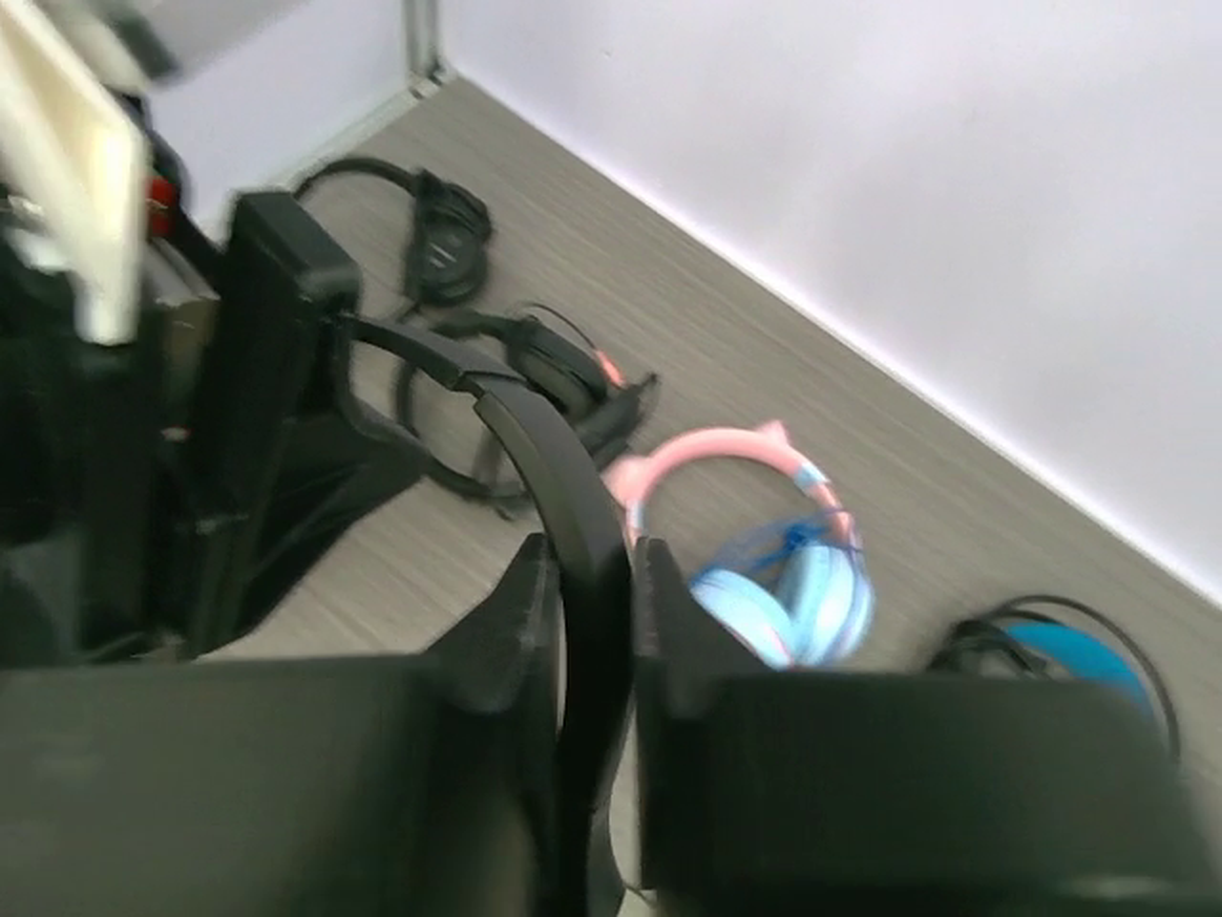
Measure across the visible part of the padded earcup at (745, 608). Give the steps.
True size ≈ 7.5 cm
Opposite edges: (705, 574), (789, 646)
Size in the image = √((789 - 705)² + (646 - 574)²) = 111 px
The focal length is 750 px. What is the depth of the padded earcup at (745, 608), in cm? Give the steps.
Depth = focal length × true size / size in the image = 750 × 7.5 / 111 = 50.7 cm
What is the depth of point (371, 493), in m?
0.19
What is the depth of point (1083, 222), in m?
0.52
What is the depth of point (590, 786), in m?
0.12
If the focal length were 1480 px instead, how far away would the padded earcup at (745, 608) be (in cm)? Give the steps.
Depth = focal length × true size / size in the image = 1480 × 7.5 / 111 = 100.0 cm
